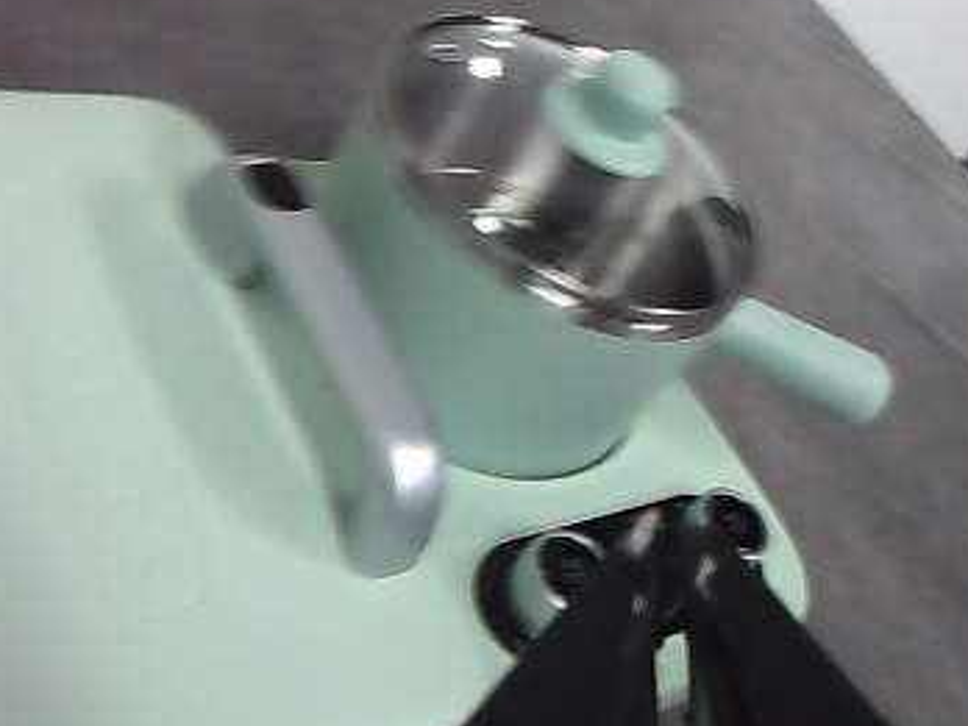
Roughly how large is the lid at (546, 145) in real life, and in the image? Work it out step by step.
True span ≈ 15.3 cm
Edges: (401, 49), (746, 279)
Apparent span = √((746 - 401)² + (279 - 49)²) = 415 px
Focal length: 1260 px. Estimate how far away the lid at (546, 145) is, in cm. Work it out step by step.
Depth = focal length · true span / apparent span = 1260 · 15.3 / 415 = 46.5 cm
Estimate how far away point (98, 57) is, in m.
0.58
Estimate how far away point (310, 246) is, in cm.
37.7
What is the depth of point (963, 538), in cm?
68.8
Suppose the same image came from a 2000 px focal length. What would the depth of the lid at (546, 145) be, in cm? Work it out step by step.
Depth = focal length · true span / apparent span = 2000 · 15.3 / 415 = 73.7 cm
